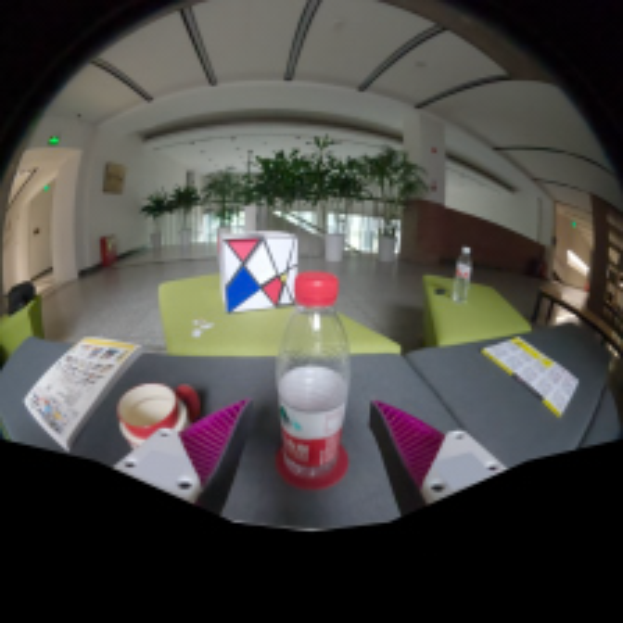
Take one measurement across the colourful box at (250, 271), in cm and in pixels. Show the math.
True size: about 21.3 cm
Opposite edges: (221, 271), (296, 271)
Size in pixels = 296 - 221 = 75 px
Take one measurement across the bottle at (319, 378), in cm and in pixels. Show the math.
True size: about 5.8 cm
Opposite edges: (276, 378), (349, 378)
Size in pixels = 349 - 276 = 73 px
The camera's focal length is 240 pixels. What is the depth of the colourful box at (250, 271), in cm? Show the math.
Depth = focal length * true size / size in pixels = 240 * 21.3 / 75 = 68.2 cm
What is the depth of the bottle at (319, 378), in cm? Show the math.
Depth = focal length * true size / size in pixels = 240 * 5.8 / 73 = 19.1 cm
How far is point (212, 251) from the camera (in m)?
4.31
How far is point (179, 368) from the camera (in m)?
0.42
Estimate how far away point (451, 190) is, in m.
7.92
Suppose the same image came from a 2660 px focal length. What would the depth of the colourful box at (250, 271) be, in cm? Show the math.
Depth = focal length * true size / size in pixels = 2660 * 21.3 / 75 = 755.4 cm
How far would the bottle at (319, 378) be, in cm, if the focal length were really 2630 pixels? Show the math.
Depth = focal length * true size / size in pixels = 2630 * 5.8 / 73 = 209.0 cm
